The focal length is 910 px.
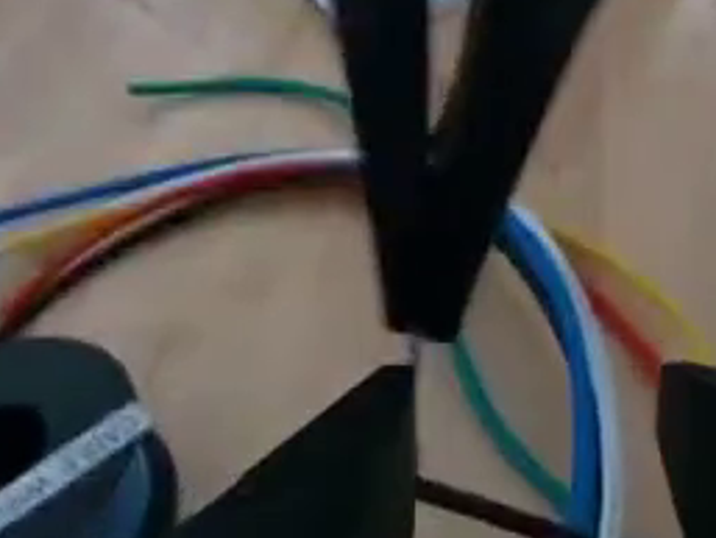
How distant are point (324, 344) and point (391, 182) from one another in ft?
0.52

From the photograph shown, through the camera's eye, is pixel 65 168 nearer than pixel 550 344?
No

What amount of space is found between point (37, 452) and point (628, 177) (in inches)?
7.84

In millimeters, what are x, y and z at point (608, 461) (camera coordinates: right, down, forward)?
(63, 48, 222)

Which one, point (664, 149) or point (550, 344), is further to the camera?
point (664, 149)

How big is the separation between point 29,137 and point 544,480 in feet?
0.82

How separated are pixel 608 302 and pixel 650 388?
0.03 metres

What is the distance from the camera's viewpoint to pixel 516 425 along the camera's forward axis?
0.784 feet

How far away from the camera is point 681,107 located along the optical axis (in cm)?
32.4

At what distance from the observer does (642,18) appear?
1.209 ft

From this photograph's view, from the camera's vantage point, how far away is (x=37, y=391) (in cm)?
23.1

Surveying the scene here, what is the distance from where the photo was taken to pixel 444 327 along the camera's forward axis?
12.2cm

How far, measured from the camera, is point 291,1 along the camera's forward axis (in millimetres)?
417

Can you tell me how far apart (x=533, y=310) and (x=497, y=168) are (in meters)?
0.16

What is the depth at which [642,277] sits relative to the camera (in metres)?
0.27

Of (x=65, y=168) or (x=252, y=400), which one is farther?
(x=65, y=168)

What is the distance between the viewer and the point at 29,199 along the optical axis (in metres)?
0.34

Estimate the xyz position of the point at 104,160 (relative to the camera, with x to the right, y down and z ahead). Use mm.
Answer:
(-94, -41, 351)

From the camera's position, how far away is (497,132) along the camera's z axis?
0.11 m

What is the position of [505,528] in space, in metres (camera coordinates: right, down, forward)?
(0.036, 0.063, 0.217)

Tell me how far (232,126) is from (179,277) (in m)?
0.08

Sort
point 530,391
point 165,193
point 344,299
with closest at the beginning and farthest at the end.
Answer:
point 530,391, point 344,299, point 165,193

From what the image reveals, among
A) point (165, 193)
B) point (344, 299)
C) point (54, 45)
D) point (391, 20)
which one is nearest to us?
point (391, 20)
